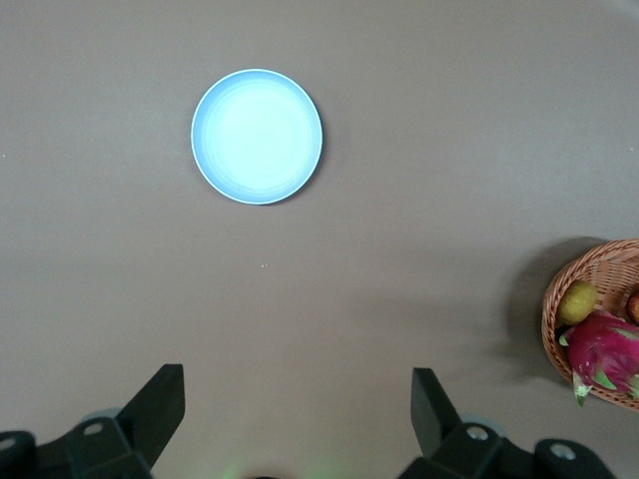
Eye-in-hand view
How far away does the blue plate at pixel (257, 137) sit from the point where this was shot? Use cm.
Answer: around 59.8 centimetres
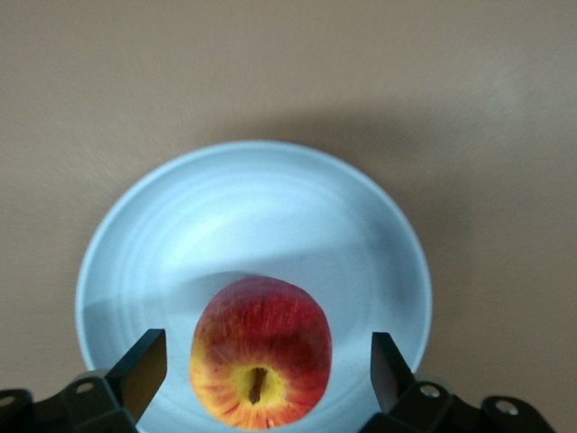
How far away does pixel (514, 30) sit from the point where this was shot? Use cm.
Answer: around 20.2 centimetres
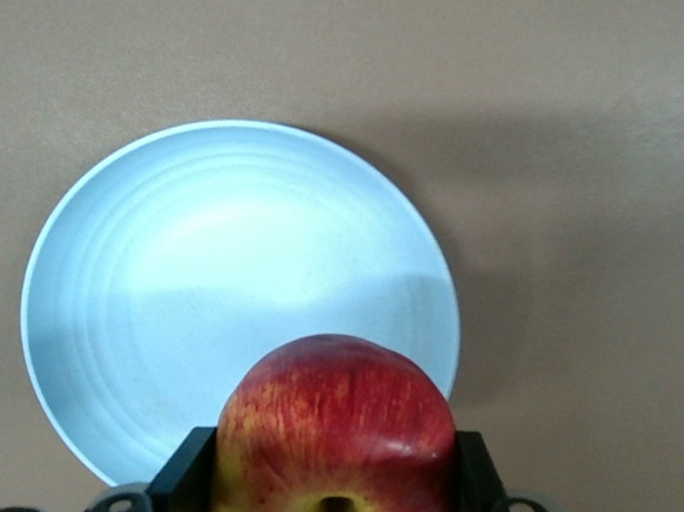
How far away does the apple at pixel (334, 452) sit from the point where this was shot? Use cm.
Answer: around 12.4 centimetres
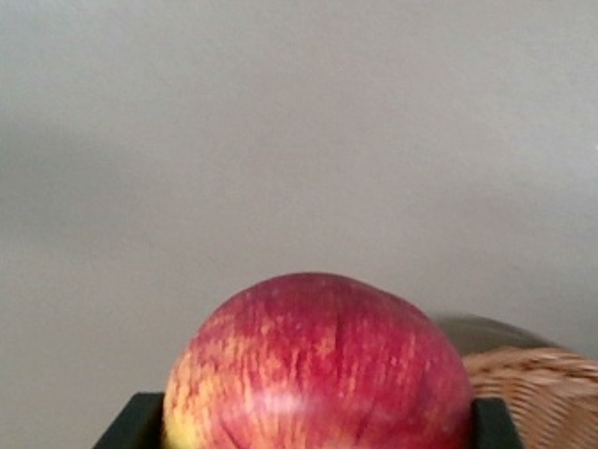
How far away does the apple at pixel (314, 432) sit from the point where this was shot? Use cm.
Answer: around 12.7 centimetres
